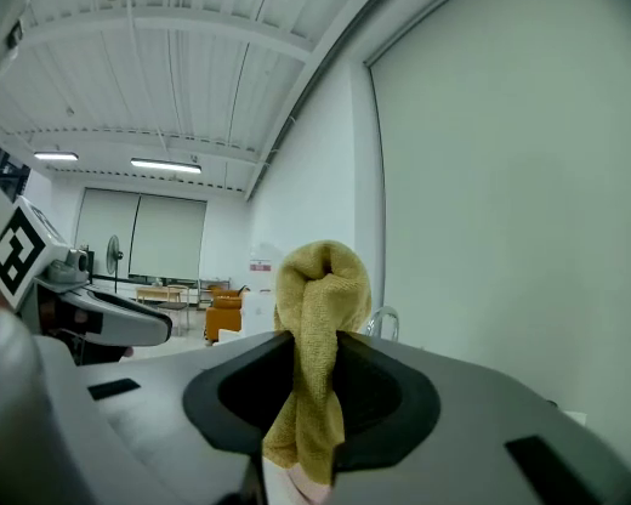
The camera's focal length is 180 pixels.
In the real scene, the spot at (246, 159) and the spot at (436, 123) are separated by 277.9 centimetres, point to point.
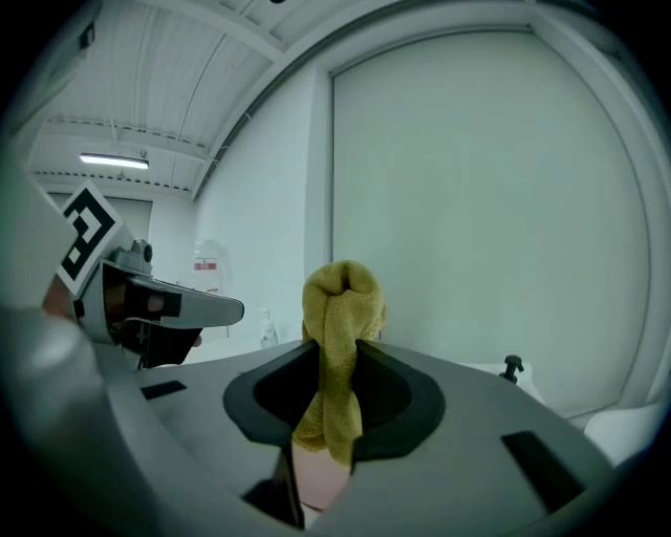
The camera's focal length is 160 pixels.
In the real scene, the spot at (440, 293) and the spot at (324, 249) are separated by 50.9 centimetres, point to point.
